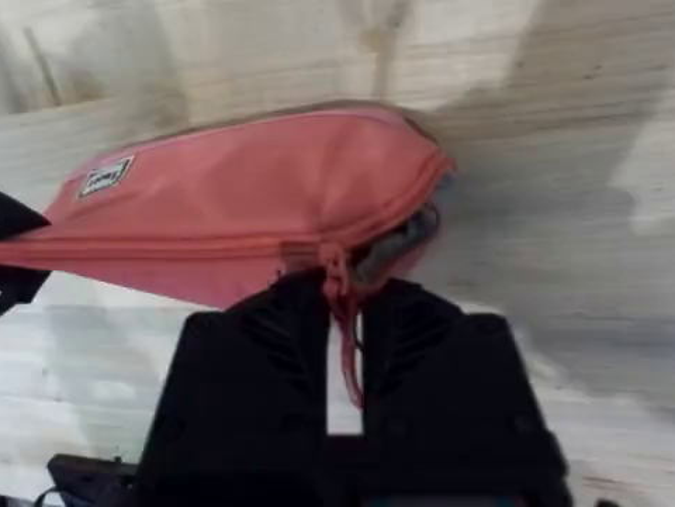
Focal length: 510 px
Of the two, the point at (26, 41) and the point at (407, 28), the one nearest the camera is the point at (407, 28).
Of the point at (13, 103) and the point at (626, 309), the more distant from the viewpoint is the point at (13, 103).
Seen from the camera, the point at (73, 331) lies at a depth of 15.4 inches.
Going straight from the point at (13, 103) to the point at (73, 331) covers 6.6 inches.
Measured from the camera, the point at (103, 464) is 17.5 inches away.
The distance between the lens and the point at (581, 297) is 9.9 inches.
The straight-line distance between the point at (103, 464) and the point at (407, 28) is 16.6 inches.
